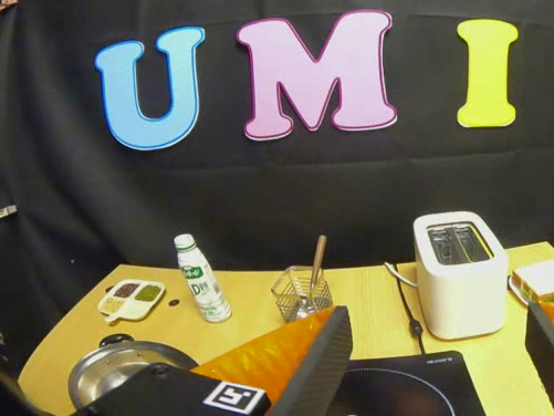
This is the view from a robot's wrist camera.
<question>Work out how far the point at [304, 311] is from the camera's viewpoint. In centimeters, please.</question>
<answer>61.6</answer>
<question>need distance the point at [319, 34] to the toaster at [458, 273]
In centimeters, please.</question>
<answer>67.5</answer>
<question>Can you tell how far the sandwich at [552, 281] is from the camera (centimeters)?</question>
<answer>46.2</answer>
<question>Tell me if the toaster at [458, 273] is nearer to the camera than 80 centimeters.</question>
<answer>yes</answer>
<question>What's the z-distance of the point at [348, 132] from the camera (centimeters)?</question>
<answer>83.3</answer>
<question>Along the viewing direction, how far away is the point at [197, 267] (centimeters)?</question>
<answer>66.3</answer>
